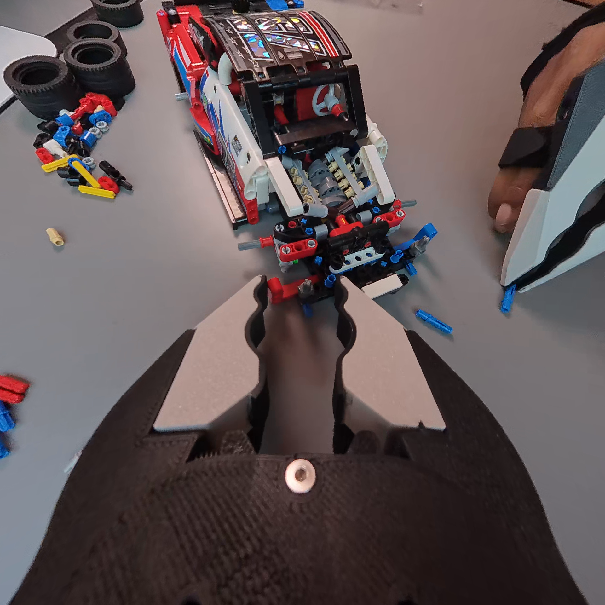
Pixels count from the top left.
> Estimate the real-world distance between point (91,164) and point (363,188). Measure in centimeters. No need to be exact.
Approximately 20 cm.
> Camera-wise, point (131,401) or point (489,93), which is closer?
Point (131,401).
> Could you check which is nearer to the camera, point (337,227) or point (91,164)?
Point (337,227).
> For this image, determine the depth of point (363,188). Measure in centimeters. No need to be exact.
Approximately 16 cm.
> For this image, determine the depth of point (507,173). Measure in centimeters. No need to be exact.
Approximately 17 cm.
> For this image, determine the depth of point (580,394). Measure in centimeters. No need to be exact.
Approximately 16 cm.
> Measure point (507,173) to point (580,394), straight line. Measure in centimeters. No need to be exact.
Approximately 15 cm.
